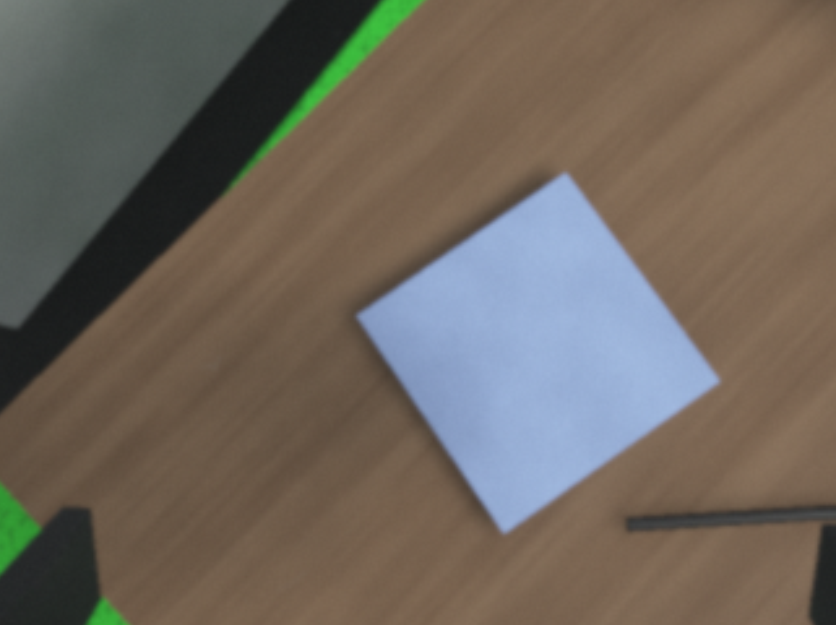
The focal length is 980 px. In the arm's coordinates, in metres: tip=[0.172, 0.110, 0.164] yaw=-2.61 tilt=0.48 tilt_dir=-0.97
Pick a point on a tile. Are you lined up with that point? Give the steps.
Tile: at (537, 352)
Spot straight below the gripper: (468, 510)
Offset right in the picture ≈ 0.016 m
Offset up in the picture ≈ 0.039 m
Picture right, in the arm's axes = (cos(yaw), sin(yaw)) = (cos(-2.61), sin(-2.61)) = (-0.862, -0.507)
Picture up, in the arm's axes = (-sin(yaw), cos(yaw)) = (0.507, -0.862)
Move = offset right × picture right + offset up × picture up = 0.016 × (-0.862, -0.507) + 0.039 × (0.507, -0.862) = (0.006, -0.042) m
Target = tip + move = (0.172, 0.110) + (0.006, -0.042) = (0.178, 0.068) m
Length of the move = √(0.006² + (-0.042)²) = 0.042 m
Lined up (within 0.02 m)? 0.042 ≥ 0.02, so no
